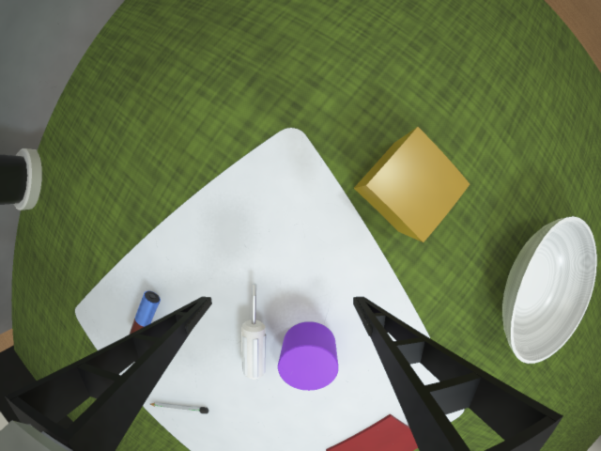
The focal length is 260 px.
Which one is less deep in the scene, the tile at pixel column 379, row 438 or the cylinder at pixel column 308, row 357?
The cylinder
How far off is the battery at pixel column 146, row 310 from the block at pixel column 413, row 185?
25.2cm
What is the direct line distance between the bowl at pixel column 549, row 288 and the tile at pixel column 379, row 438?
27.1cm
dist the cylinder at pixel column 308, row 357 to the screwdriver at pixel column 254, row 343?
5.0cm
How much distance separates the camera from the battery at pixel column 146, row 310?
20.9cm
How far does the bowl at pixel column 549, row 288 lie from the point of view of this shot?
19.6cm
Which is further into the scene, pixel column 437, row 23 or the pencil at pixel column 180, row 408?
The pencil at pixel column 180, row 408
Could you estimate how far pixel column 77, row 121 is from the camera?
21.3cm
